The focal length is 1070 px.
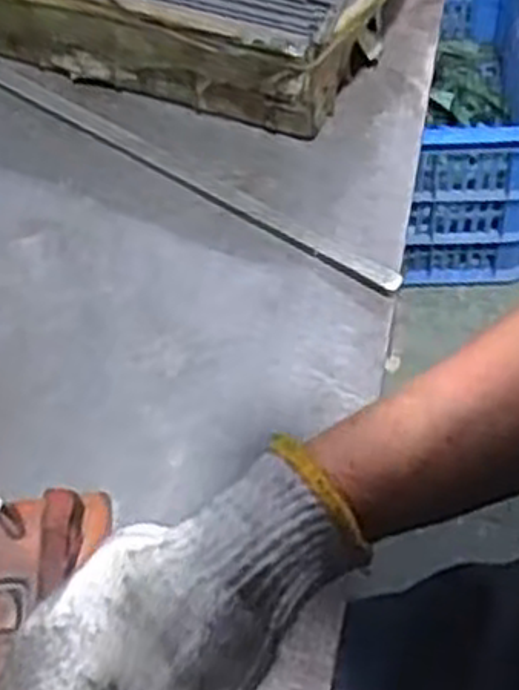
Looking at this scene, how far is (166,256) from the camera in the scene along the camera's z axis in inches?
20.80

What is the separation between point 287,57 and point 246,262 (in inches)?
4.00

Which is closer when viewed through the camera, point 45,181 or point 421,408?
point 421,408

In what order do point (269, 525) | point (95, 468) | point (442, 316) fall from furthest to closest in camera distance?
point (442, 316), point (95, 468), point (269, 525)

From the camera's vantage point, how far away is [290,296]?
513 mm

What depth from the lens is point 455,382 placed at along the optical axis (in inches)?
14.60

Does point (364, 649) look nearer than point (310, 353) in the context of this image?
No

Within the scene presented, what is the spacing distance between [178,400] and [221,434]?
25 millimetres

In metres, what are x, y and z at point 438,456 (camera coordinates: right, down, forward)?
(0.061, 0.037, 0.368)

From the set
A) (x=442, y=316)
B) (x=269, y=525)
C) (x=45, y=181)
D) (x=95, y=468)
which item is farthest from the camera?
(x=442, y=316)

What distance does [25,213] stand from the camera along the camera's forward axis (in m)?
0.547

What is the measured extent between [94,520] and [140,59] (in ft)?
0.759

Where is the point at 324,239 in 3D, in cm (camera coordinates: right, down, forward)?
(3.2, -5.1, 51.7)

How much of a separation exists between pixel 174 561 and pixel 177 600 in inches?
0.48

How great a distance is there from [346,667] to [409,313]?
75.1 cm

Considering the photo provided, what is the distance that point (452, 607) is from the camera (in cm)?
56.5

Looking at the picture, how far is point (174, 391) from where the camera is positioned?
1.628 ft

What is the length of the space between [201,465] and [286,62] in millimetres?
187

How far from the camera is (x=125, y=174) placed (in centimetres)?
54.7

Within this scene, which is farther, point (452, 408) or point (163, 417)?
point (163, 417)

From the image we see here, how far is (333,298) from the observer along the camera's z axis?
20.12 inches

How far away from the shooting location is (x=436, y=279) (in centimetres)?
128.1

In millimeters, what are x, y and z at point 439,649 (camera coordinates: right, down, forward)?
(92, 152, 562)
